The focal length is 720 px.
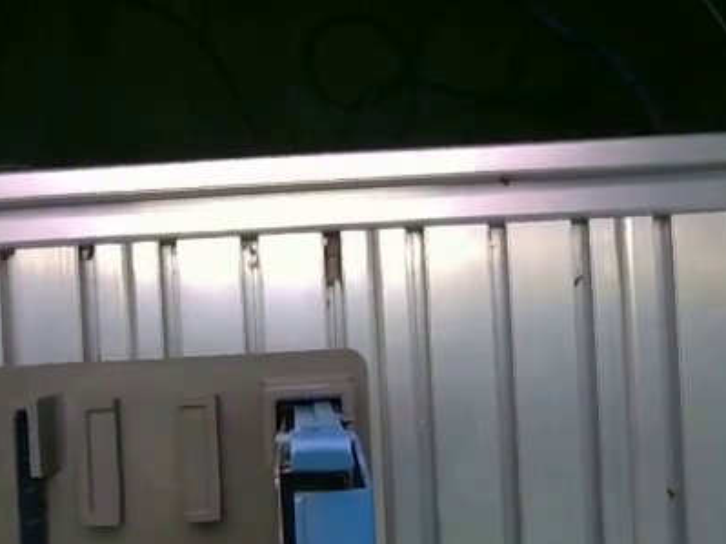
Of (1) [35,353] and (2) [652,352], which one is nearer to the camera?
(1) [35,353]

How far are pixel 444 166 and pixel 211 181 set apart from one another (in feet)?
0.370

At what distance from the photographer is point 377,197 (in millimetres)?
357

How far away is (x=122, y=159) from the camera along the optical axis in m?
1.172

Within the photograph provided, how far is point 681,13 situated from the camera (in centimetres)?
125.9

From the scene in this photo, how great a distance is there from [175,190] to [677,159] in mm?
242

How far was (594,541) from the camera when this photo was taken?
0.351 meters

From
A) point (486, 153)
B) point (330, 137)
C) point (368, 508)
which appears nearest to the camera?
point (368, 508)

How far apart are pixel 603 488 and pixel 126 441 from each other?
0.756 ft

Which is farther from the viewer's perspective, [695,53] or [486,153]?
[695,53]

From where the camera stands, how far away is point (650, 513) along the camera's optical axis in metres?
0.353

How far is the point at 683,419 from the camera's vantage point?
35.8 cm

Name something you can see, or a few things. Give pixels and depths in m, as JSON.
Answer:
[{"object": "disk", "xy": [328, 517], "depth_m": 0.186}]

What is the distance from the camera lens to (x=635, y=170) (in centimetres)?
36.4

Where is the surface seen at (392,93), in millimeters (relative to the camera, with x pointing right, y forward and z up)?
(45, 1209, 289)

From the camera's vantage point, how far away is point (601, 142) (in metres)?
0.364

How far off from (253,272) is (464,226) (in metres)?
0.105

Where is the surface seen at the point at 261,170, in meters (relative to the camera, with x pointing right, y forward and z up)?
(-0.050, 0.352, 0.049)
